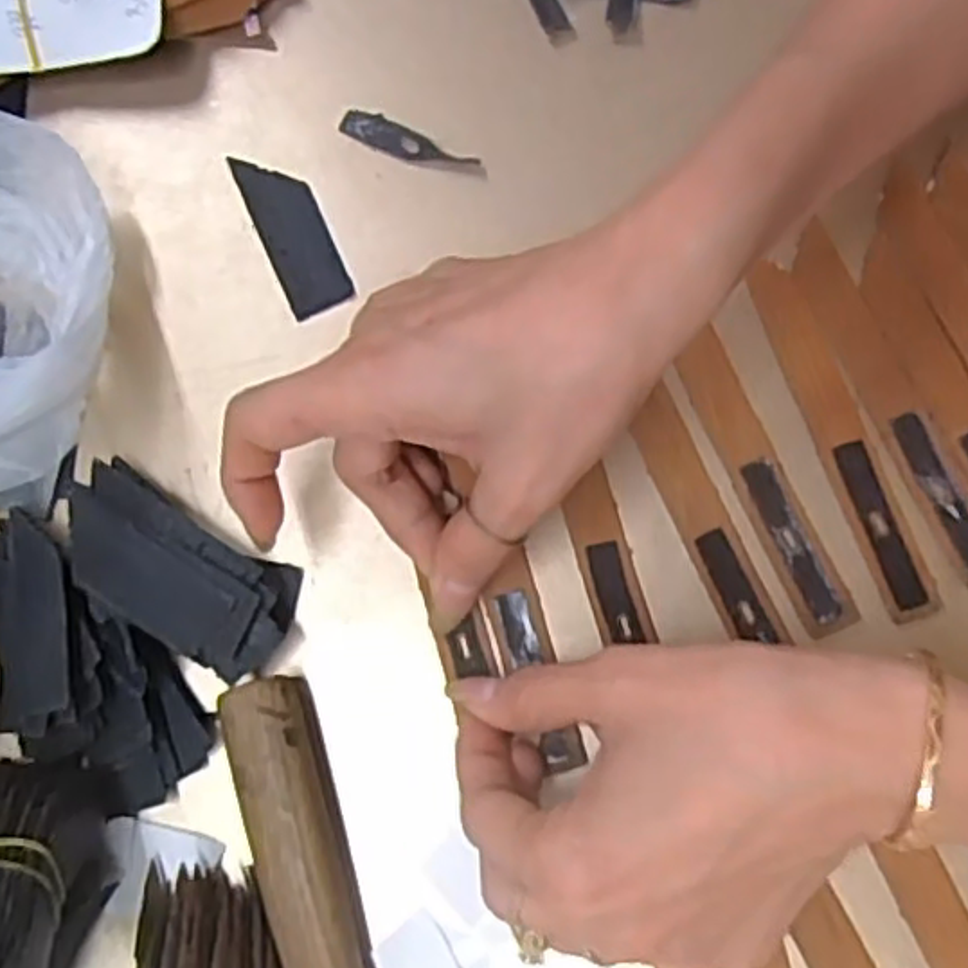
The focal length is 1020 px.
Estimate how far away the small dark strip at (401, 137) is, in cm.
35.8
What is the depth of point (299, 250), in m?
0.353
